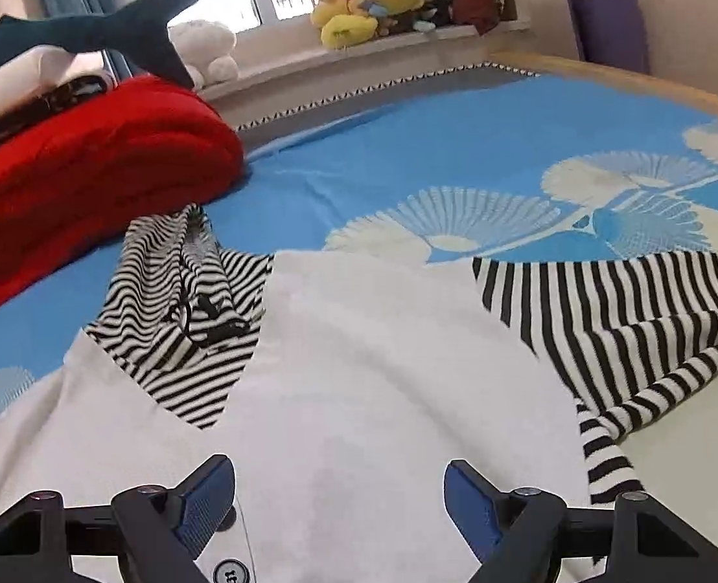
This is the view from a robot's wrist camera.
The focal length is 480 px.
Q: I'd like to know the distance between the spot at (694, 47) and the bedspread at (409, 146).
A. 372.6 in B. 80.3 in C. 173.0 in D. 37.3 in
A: D
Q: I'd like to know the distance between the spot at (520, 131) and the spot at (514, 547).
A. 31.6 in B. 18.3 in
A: A
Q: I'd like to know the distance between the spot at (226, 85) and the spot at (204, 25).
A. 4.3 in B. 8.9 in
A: B
